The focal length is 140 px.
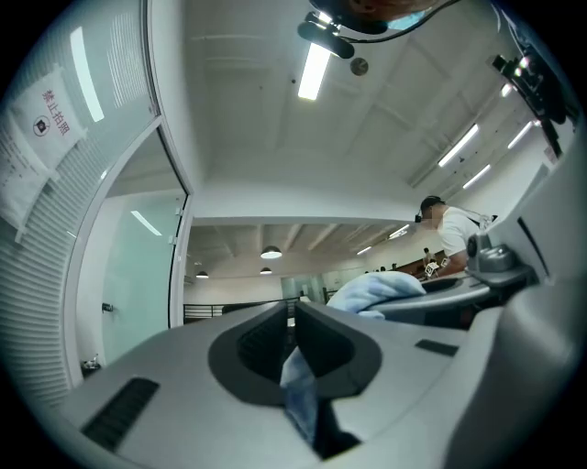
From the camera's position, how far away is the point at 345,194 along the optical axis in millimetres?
2227

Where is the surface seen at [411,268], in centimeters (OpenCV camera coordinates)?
(537.7, 158.9, 515.2)

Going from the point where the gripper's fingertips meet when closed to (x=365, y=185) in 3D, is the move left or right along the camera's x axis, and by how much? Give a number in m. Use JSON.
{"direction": "right", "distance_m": 1.421}

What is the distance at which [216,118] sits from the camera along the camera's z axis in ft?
5.025

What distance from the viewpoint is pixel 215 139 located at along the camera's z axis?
181.2 centimetres

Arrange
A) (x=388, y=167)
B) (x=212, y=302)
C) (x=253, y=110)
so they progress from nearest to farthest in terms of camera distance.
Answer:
1. (x=253, y=110)
2. (x=388, y=167)
3. (x=212, y=302)

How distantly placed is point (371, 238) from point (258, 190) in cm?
629.1

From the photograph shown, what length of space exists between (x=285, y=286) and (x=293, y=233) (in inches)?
113.99

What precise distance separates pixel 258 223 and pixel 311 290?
6.095 metres

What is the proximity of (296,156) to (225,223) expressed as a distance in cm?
171.7

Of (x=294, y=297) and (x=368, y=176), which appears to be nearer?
(x=368, y=176)

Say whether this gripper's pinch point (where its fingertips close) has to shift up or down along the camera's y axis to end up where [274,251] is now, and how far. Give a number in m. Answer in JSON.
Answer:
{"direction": "down", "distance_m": 0.334}

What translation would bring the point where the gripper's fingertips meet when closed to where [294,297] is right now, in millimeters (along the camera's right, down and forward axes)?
(21, 3110, 6470)

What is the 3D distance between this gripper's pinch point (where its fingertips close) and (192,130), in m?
1.889

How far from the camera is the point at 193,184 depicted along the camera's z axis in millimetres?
1321

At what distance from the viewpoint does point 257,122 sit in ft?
5.782

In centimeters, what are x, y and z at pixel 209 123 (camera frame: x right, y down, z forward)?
(-123.2, -162.4, 150.0)

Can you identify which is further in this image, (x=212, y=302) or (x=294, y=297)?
(x=294, y=297)

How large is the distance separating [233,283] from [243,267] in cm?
89.2

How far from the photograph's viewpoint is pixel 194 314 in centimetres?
467.5

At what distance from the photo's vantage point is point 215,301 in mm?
5303

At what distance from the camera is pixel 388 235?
5.824 metres

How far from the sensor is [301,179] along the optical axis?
211.0cm

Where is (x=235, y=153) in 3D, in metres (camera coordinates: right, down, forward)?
(-0.985, -1.357, 2.016)

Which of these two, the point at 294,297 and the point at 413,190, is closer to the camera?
the point at 413,190

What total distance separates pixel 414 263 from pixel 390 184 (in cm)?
463.1

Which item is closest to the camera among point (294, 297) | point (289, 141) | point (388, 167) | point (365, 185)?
point (289, 141)
